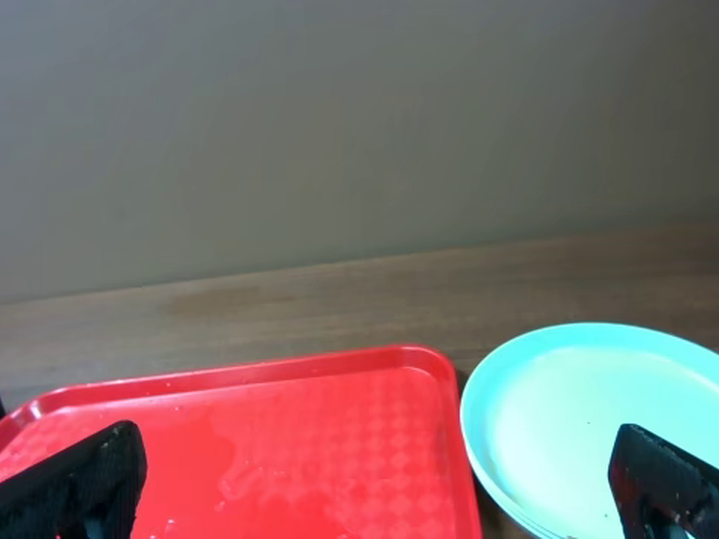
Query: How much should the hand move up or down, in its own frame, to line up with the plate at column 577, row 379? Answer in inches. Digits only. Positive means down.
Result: 5.9
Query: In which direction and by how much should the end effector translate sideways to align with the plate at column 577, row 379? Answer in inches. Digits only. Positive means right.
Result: 5.7
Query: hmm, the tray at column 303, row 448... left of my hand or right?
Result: left
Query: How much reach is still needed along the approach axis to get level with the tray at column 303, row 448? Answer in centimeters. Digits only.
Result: 19.4
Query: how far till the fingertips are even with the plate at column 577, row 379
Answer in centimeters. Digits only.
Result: 21.6
